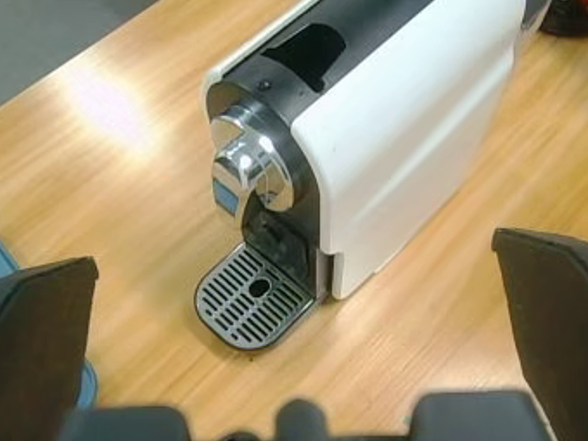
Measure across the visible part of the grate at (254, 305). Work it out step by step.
Real span ≈ 8.1 cm
Edges: (215, 266), (283, 334)
Span in pixels = √((283 - 215)² + (334 - 266)²) = 96 px
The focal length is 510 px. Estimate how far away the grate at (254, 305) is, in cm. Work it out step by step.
Distance from the camera = focal length × real span / span in pixels = 510 × 8.1 / 96 = 43.0 cm
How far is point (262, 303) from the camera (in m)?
0.417
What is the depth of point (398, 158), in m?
0.313
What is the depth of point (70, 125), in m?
0.532
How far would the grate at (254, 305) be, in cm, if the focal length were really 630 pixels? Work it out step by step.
Distance from the camera = focal length × real span / span in pixels = 630 × 8.1 / 96 = 53.2 cm
